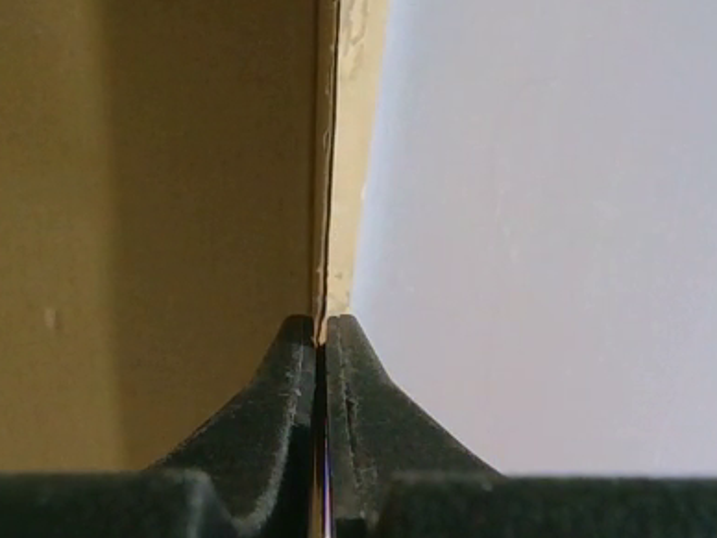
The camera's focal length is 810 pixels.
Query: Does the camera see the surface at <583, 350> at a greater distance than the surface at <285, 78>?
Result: yes
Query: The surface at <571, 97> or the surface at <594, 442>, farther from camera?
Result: the surface at <594, 442>
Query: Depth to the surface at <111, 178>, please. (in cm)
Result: 16.5 cm
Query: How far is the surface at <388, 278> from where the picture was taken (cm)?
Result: 61.3 cm
